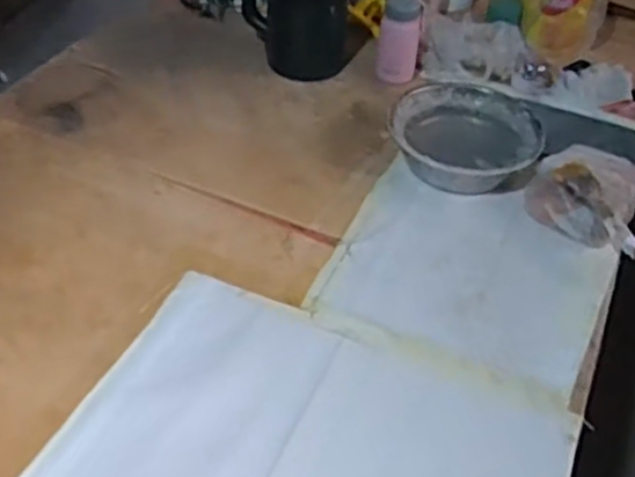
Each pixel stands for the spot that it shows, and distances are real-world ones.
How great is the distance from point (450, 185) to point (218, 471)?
57.6cm

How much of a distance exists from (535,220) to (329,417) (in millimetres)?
465

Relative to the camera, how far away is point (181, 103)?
49.79 inches

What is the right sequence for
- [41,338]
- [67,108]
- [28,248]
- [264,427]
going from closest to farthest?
[264,427] < [41,338] < [28,248] < [67,108]

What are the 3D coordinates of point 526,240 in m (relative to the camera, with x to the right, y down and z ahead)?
(0.297, 0.002, 1.073)

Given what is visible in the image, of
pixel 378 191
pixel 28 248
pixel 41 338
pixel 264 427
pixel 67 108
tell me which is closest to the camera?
pixel 264 427

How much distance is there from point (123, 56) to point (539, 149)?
2.463 feet

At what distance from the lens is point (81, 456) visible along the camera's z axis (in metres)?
0.773

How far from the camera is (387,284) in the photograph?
3.257 ft

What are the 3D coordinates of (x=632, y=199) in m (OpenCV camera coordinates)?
(0.445, -0.055, 1.070)

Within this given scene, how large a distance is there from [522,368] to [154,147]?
65.0 cm

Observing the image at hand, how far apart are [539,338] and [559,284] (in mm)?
108

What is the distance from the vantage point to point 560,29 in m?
1.400

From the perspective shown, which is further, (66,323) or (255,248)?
(255,248)

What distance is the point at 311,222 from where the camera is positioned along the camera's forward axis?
3.514 ft

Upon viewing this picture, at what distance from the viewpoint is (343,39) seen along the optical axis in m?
1.356

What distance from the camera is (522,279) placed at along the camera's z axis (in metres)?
1.012

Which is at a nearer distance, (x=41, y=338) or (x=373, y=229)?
(x=41, y=338)

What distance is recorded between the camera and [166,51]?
1.368 meters

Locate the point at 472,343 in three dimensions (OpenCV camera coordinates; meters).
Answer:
(0.190, 0.128, 0.931)

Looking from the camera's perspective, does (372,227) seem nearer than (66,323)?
No

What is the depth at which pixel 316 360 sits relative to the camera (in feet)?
2.888

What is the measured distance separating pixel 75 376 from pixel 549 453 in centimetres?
52.9
